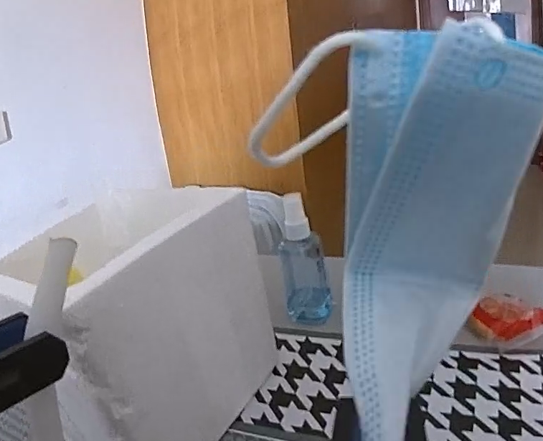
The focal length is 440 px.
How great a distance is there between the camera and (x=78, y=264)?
373 mm

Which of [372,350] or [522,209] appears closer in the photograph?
[372,350]

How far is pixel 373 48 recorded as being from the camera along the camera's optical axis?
3.50 inches

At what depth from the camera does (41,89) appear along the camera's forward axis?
1.18 metres

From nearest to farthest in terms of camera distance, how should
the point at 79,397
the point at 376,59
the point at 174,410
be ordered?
the point at 376,59
the point at 79,397
the point at 174,410

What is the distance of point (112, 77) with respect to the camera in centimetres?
143.6

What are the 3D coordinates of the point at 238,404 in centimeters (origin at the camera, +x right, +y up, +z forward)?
(-3.0, -14.0, 32.2)

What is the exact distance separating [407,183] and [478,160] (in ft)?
0.06

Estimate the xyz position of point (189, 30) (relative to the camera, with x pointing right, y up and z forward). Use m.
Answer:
(-0.323, 0.686, 1.472)

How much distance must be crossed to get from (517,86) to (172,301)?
0.752 feet

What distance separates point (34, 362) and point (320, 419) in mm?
231

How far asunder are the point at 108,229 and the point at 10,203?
3.099ft

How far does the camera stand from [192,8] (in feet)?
4.70

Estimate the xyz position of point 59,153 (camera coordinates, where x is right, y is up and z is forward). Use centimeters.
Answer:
(-67.7, 23.3, 127.1)

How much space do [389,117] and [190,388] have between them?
239 mm

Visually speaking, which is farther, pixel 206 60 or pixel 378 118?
pixel 206 60

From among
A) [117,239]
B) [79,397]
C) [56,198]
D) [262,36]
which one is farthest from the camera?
[262,36]

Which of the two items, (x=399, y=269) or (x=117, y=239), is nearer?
(x=399, y=269)

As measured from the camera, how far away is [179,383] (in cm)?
26.8

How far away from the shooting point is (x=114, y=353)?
0.23 m

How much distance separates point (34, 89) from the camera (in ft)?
3.79

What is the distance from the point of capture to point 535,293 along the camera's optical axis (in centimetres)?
38.9

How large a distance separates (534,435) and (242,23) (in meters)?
1.43
